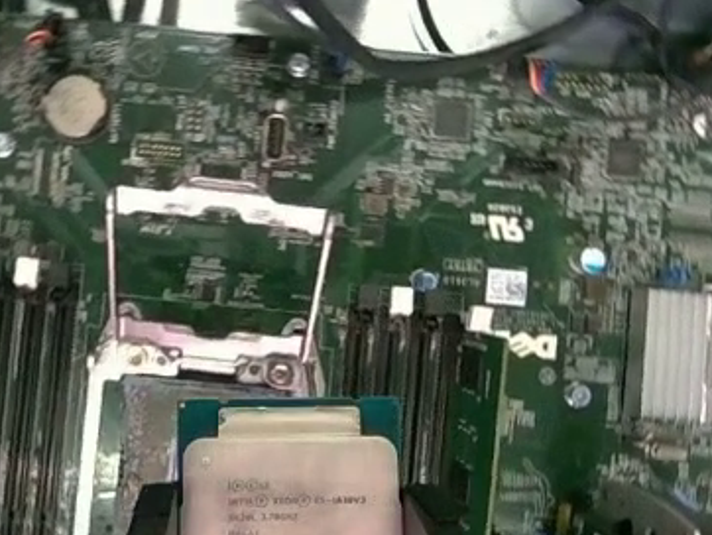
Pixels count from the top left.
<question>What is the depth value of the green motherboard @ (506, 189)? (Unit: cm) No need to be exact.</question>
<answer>I'd say 26 centimeters.</answer>
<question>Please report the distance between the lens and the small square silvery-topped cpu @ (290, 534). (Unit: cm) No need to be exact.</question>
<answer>16 centimeters, roughly.</answer>
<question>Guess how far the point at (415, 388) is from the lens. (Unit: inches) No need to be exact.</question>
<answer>I'd say 10 inches.</answer>
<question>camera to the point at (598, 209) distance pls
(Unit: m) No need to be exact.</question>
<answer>0.27 meters.</answer>
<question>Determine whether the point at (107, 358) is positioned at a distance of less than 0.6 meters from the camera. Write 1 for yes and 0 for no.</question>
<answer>1</answer>
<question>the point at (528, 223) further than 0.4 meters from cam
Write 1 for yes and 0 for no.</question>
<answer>0</answer>
